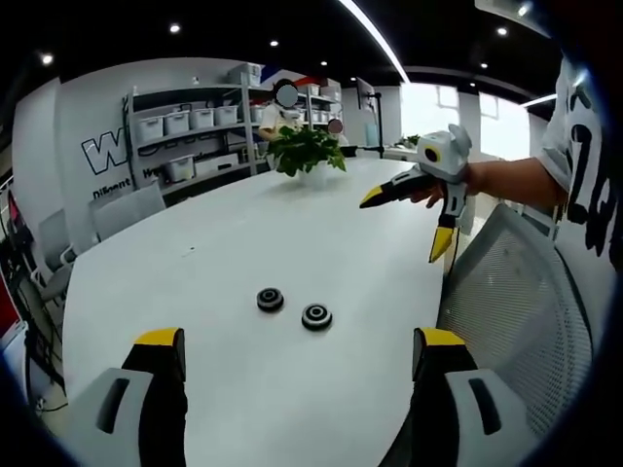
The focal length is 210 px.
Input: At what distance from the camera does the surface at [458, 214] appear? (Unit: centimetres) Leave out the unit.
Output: 22.5
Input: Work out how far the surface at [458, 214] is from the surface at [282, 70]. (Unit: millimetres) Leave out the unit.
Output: 4455
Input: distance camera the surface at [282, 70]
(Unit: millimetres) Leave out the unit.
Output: 3114
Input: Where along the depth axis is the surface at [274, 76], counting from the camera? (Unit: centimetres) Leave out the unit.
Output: 300.7
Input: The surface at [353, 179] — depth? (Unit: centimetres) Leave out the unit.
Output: 104.9
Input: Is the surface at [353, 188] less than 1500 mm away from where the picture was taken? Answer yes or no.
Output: Yes
